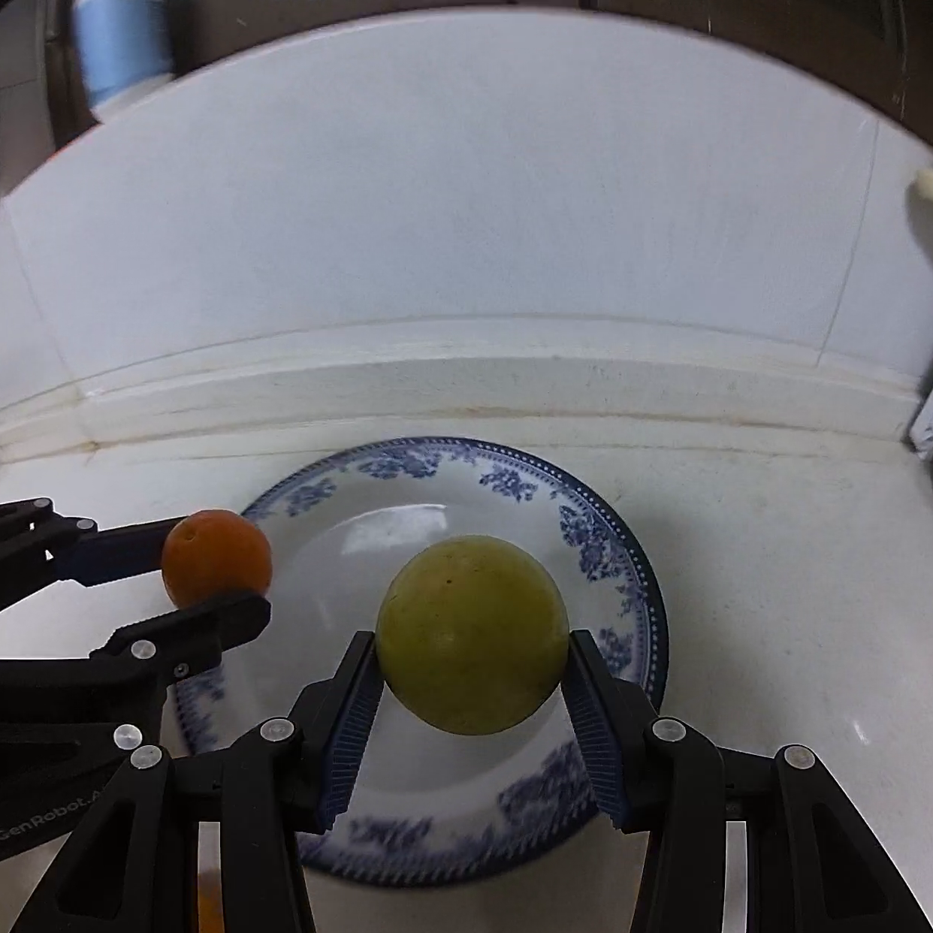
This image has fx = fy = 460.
Looking from the camera, where would a wedge on the large yellow-green fruit seen at column 473, row 632 stop it from drifting sideways into the orange seen at column 215, row 556, left or right? Left.
To put the large yellow-green fruit seen at column 473, row 632 on the opposite side of the orange seen at column 215, row 556 in the camera's view, should it be moved right or left? Left.
